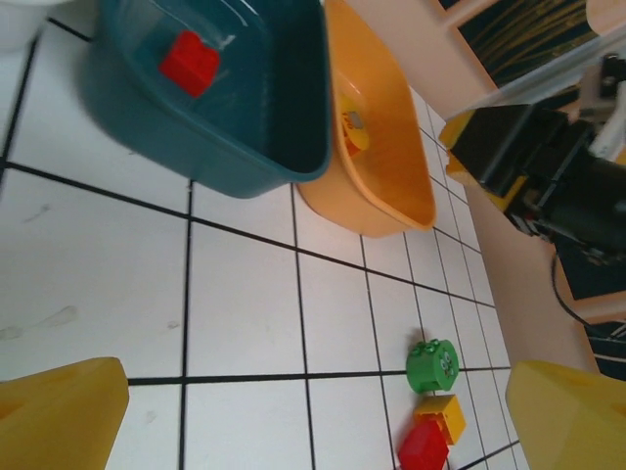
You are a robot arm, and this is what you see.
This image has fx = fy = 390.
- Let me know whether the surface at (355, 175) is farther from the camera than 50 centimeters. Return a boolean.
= false
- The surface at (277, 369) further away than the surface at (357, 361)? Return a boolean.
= false
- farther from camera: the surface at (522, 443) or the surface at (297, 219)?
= surface at (297, 219)
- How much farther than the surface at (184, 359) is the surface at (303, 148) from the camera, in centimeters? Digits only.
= 7.8
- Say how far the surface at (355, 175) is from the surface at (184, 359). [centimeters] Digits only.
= 17.8
